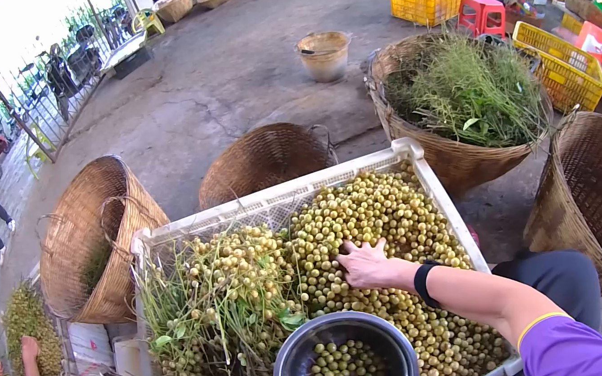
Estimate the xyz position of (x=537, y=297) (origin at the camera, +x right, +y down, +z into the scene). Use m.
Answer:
(0.275, 0.133, 0.217)

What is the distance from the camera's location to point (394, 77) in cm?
89.8

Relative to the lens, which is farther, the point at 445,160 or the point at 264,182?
the point at 264,182

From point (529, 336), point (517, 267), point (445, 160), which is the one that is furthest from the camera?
point (445, 160)

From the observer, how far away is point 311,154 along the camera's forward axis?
40.76 inches

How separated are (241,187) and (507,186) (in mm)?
1062

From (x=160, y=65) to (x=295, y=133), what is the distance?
2.06 metres

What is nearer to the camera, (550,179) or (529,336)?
(529,336)

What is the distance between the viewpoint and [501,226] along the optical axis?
78.2 cm

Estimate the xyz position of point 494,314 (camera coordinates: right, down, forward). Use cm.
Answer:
(24.2, 16.4, 26.1)

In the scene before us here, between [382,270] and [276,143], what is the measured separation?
31.00 inches

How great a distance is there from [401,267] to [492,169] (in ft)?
1.40

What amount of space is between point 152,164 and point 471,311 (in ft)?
5.37

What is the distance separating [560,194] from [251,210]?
76.9cm

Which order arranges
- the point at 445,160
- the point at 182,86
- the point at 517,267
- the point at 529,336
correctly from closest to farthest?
the point at 529,336
the point at 517,267
the point at 445,160
the point at 182,86

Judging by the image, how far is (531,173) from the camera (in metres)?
0.84

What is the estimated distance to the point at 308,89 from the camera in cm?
139.0

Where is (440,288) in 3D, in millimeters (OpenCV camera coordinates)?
(197, 145, 340)

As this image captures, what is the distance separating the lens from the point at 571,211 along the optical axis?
392mm

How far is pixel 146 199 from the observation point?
0.80m

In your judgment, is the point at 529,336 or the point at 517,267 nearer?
the point at 529,336

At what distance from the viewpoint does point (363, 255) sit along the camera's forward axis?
19.64 inches

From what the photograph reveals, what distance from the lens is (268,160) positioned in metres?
1.16
